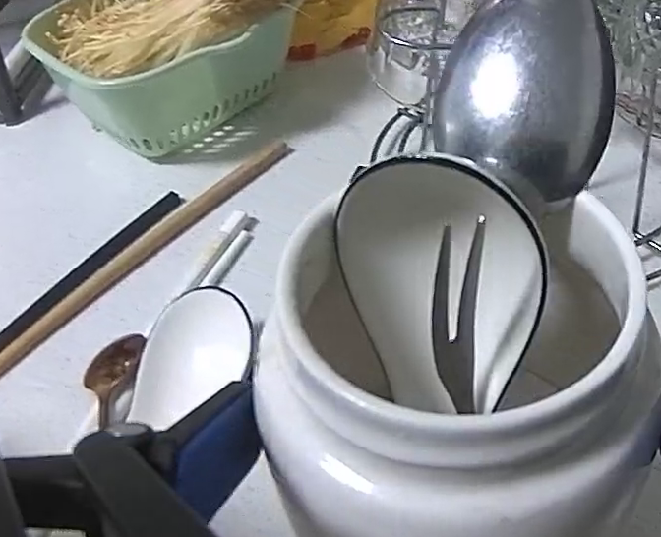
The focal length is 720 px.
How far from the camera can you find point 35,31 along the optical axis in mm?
373

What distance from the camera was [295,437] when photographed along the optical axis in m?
0.111

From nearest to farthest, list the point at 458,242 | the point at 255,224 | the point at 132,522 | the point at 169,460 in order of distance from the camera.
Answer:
the point at 132,522 → the point at 169,460 → the point at 458,242 → the point at 255,224

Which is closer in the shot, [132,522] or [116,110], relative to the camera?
[132,522]

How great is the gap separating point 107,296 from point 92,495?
24.0 centimetres

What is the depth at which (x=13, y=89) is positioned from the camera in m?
0.406

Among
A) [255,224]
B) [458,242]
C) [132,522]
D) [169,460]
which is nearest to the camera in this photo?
[132,522]

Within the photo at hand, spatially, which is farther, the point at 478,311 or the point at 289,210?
the point at 289,210

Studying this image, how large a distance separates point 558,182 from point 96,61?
1.014ft

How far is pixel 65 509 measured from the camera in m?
0.086

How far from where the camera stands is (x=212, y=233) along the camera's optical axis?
0.332 metres

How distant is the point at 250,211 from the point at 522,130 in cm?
22.5

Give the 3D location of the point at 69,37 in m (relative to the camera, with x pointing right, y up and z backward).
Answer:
(-0.153, 0.127, -0.382)

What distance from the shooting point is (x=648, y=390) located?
0.110m

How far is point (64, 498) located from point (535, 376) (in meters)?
0.079

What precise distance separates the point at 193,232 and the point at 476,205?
0.233 meters

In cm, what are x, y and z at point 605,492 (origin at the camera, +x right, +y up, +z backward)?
(4.2, -3.6, -10.4)

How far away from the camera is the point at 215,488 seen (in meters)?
0.110

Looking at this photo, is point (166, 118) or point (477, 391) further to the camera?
point (166, 118)

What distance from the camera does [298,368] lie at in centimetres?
10.6

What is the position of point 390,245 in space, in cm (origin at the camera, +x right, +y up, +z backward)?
(1.0, 0.4, -11.9)

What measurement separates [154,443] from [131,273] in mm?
229

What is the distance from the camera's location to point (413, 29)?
1.039ft
